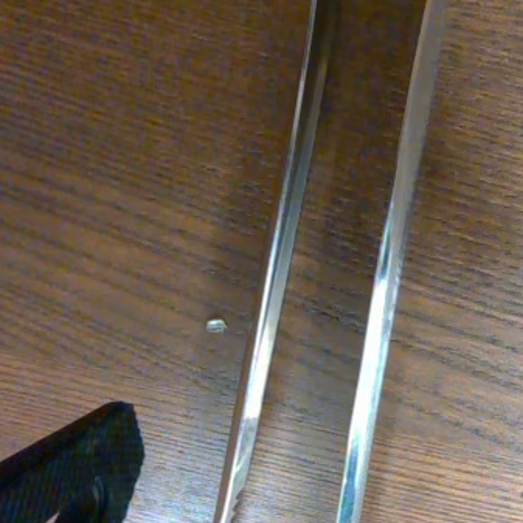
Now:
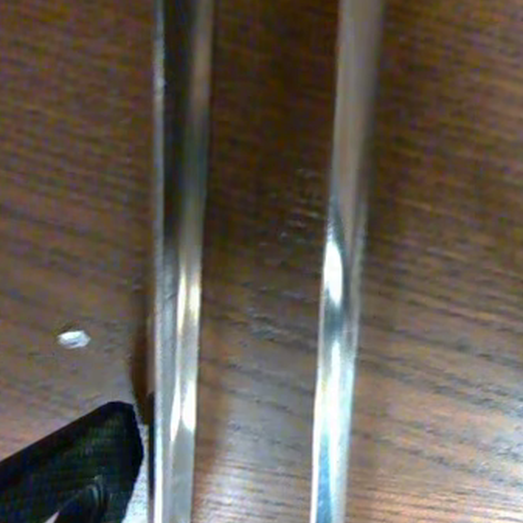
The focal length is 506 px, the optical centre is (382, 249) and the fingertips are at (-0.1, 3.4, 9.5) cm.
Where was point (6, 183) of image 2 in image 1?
[187, 215]
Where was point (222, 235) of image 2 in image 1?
[327, 253]
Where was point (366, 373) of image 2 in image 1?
[423, 358]
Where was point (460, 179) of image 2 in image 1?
[493, 218]
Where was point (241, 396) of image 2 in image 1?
[330, 374]
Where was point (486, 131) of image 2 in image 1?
[511, 186]
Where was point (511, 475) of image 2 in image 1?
out of view
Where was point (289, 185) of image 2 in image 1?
[375, 221]
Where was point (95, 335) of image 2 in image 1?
[231, 323]
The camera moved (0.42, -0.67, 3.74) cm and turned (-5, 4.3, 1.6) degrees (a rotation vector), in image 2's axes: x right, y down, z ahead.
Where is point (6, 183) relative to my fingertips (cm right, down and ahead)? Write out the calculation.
In image 1: (187, 215)
Lens distortion: small
With the camera's turn undone = (187, 215) rotated by (5, -4.3, -1.6) degrees = (138, 175)
Shift in x = 138 − 6 = 132 px
Pixels from centre = 138 − 382 = -244 px
Depth = (focal length × move right − pixels from centre × move ahead) ÷ shift = (506 × 0.42 − (-244) × 3.74) ÷ 132 = (212.52 − (-912.56)) ÷ 132 = 1125.08 ÷ 132 = 8.5 cm
Right of the camera = (x − centre x) × depth ÷ focal length = (6 − 382) × 8.5 ÷ 506 = -6.3 cm
Down from the camera = (y − centre y) × depth ÷ focal length = (183 − 249) × 8.5 ÷ 506 = -1.1 cm
Offset = (right, down, depth) − fingertips = (-6.3, -1.1, 8.5) − (-0.1, 3.4, 9.5) = (-6.2, -4.5, -1.0) cm
Is that point where the fingertips would close? no
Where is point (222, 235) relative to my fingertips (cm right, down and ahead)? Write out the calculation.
In image 1: (327, 253)
Lens distortion: small
With the camera's turn undone = (327, 253) rotated by (5, -4.3, -1.6) degrees = (287, 211)
Shift in x = 287 − 222 = 65 px
Pixels from centre = 287 − 382 = -95 px
Depth = (focal length × move right − pixels from centre × move ahead) ÷ shift = (506 × 0.42 − (-95) × 3.74) ÷ 65 = (212.52 − (-355.3)) ÷ 65 = 567.82 ÷ 65 = 8.7 cm
Right of the camera = (x − centre x) × depth ÷ focal length = (222 − 382) × 8.7 ÷ 506 = -2.8 cm
Down from the camera = (y − centre y) × depth ÷ focal length = (235 − 249) × 8.7 ÷ 506 = -0.2 cm
Offset = (right, down, depth) − fingertips = (-2.8, -0.2, 8.7) − (-0.1, 3.4, 9.5) = (-2.7, -3.6, -0.8) cm
Is that point where the fingertips would close? no
